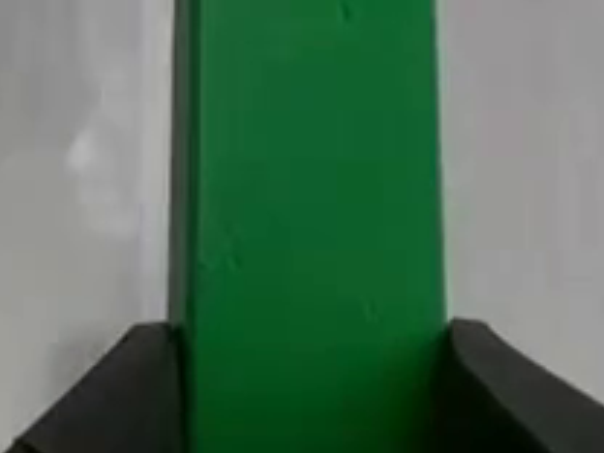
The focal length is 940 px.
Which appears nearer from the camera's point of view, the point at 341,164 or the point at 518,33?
the point at 341,164

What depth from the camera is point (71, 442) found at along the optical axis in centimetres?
7.4

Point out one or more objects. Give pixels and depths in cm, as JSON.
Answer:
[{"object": "green bar block", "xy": [309, 216], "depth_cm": 9.4}]

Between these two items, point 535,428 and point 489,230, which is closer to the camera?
point 535,428

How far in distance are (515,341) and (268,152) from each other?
11.6 cm

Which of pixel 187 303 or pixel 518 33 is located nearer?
pixel 187 303

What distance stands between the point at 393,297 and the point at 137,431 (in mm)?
30

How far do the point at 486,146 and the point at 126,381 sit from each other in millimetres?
150

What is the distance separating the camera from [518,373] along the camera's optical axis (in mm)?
93

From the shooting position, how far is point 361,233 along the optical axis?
95mm

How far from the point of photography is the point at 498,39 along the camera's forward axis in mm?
242

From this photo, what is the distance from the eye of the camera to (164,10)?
8.35 inches

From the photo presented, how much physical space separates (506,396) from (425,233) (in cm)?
1.9

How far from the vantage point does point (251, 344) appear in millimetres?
91

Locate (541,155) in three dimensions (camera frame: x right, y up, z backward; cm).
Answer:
(5.4, 1.6, -22.6)

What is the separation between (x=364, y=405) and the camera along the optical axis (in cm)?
9.2

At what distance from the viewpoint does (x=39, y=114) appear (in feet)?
0.61

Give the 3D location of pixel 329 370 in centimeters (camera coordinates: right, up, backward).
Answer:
(0.2, -1.4, -9.2)
